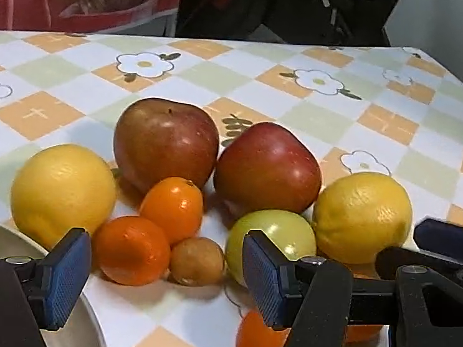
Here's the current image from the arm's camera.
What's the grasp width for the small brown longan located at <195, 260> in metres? around 0.028 metres
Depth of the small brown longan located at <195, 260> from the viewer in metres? around 0.232 metres
